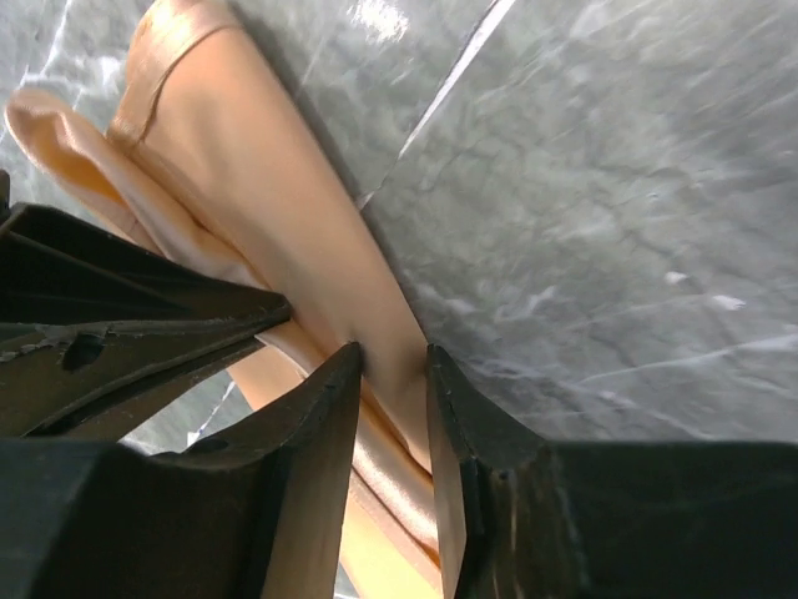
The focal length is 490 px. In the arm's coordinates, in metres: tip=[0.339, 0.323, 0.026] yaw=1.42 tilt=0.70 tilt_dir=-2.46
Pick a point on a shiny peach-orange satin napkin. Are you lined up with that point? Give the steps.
Shiny peach-orange satin napkin: at (208, 171)
Going straight down, the gripper lands at: (390, 357)
Error right in the picture ≈ -0.062 m
Error up in the picture ≈ 0.051 m
Picture right, in the arm's axes = (cos(yaw), sin(yaw)) = (cos(1.42), sin(1.42)) = (0.150, 0.989)
Picture up, in the arm's axes = (-sin(yaw), cos(yaw)) = (-0.989, 0.150)
Move = error right * picture right + error up * picture up = -0.062 * (0.150, 0.989) + 0.051 * (-0.989, 0.150) = (-0.060, -0.054) m
Target = tip + move = (0.339, 0.323) + (-0.060, -0.054) = (0.279, 0.269) m
Length of the move = sqrt((-0.060)^2 + (-0.054)^2) = 0.081 m
Lined up (within 0.02 m)? 0.081 >= 0.02, so no
